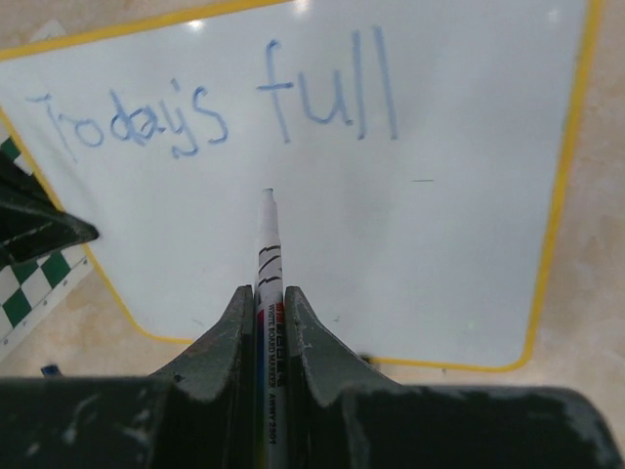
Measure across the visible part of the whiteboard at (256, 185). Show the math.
Physical size ≈ 34.4 cm
Opposite edges: (46, 185), (562, 185)
Size in pixels = 562 − 46 = 516 px
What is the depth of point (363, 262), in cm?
28.5
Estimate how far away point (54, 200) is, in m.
0.33
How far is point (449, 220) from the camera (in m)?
0.25
